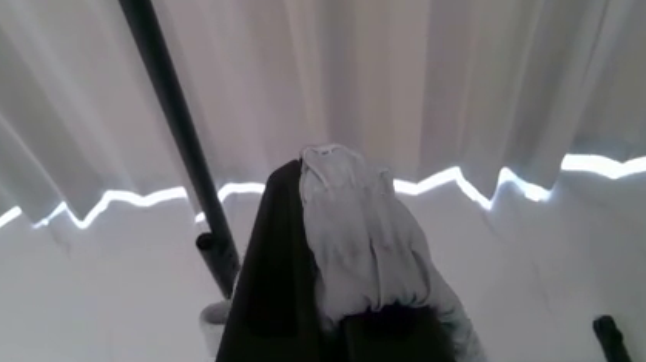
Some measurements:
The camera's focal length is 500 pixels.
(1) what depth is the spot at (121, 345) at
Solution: Approximately 1.275 m.
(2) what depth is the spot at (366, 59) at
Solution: Approximately 1.217 m.
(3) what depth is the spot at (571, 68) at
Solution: Approximately 1.197 m.
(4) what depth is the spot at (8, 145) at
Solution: Approximately 1.333 m.
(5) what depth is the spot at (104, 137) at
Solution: Approximately 1.385 m.
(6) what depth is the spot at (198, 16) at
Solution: Approximately 1.105 m.
